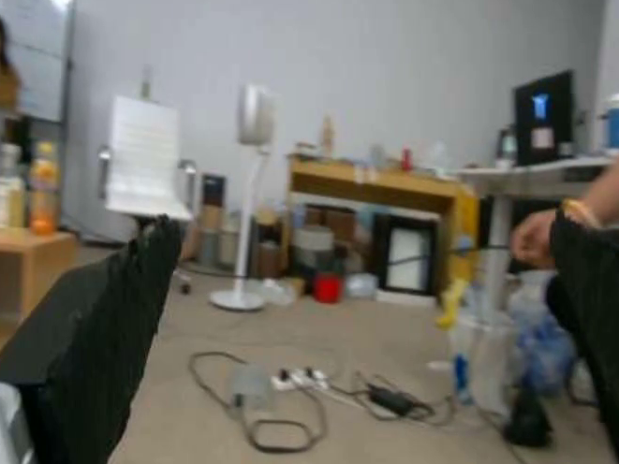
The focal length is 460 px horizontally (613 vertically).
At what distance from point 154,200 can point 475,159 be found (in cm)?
338.9

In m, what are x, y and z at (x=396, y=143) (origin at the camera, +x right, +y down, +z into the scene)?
(0.912, -0.692, 4.684)

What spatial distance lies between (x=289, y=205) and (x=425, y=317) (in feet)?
4.20

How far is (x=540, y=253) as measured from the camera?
82.6cm

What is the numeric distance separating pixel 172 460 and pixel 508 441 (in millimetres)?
1120

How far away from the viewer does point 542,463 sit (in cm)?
145.4

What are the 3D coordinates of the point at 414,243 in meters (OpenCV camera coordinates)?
(0.850, 0.066, 3.626)

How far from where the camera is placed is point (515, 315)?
9.212 ft

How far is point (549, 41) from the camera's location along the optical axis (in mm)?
4864

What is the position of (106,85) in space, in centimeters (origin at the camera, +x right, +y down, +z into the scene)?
(-186.6, -101.9, 430.3)

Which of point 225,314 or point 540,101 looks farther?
point 225,314

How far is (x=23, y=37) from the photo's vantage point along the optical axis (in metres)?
4.06

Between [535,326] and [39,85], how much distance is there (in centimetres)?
416.5

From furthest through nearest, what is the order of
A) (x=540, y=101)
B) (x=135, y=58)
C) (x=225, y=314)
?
(x=135, y=58), (x=225, y=314), (x=540, y=101)

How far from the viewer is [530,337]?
2049 millimetres

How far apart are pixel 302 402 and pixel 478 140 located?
12.635ft

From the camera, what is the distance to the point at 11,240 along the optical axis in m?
1.28

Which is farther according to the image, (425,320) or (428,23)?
(428,23)

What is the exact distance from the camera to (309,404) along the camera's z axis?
1.66 meters

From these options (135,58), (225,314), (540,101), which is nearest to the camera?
(540,101)

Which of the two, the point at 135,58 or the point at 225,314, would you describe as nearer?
the point at 225,314

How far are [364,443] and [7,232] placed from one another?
117.6cm

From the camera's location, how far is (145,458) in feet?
4.09
